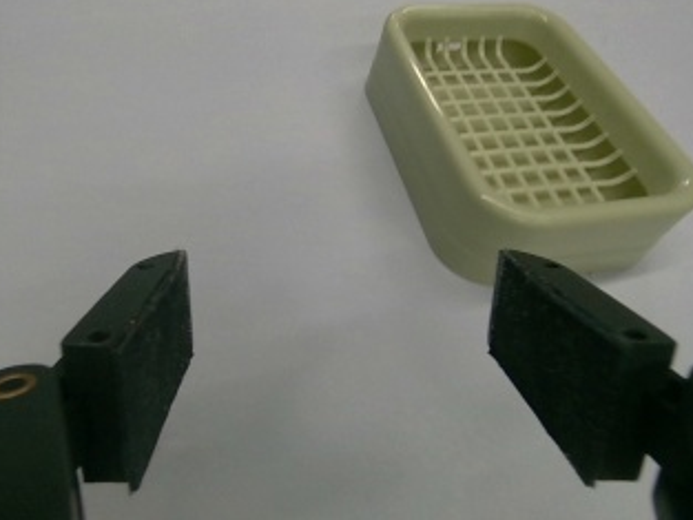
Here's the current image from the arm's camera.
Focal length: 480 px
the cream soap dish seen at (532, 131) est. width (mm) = 132
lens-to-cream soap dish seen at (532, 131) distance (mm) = 189
